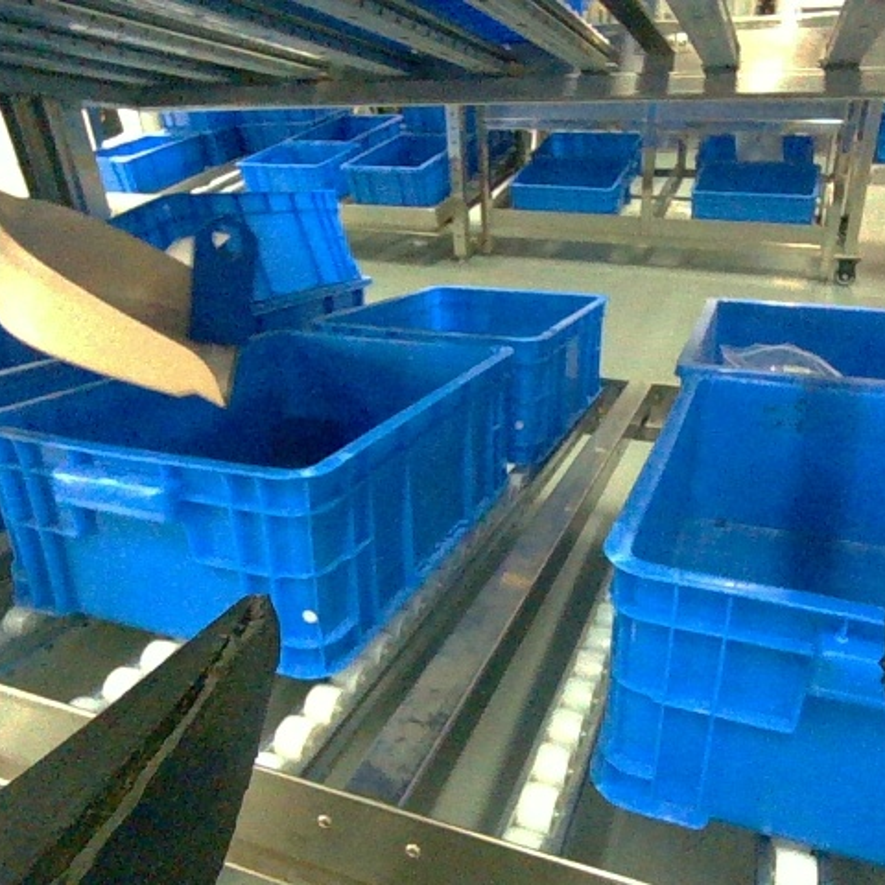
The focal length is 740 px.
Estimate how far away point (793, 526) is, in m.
0.79
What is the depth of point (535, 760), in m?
0.49
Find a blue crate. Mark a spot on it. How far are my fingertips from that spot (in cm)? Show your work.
Where the fingertips would meet: pixel (572, 626), depth ≈ 10.1 cm
Blue crate: pixel (353, 460), depth ≈ 51.6 cm
Forward = object depth - fingertip depth = 51.6 - 10.1 = 41.5 cm
Right of the fingertips ≈ -11.7 cm
Down from the fingertips ≈ -2.3 cm
Distance = √(forward² + right² + down²) = √(41.5² + (-11.7)² + (-2.3)²) = 43.2 cm
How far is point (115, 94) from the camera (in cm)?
123.9
